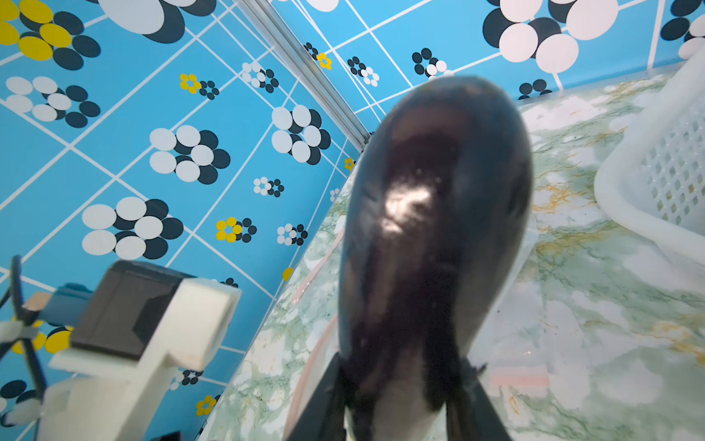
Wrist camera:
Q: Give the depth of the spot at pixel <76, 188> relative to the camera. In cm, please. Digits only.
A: 44.7
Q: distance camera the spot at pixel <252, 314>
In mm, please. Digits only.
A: 597
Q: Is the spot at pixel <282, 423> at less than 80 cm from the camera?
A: Yes
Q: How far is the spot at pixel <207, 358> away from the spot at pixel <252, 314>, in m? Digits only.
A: 0.512
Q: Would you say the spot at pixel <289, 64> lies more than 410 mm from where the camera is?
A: Yes
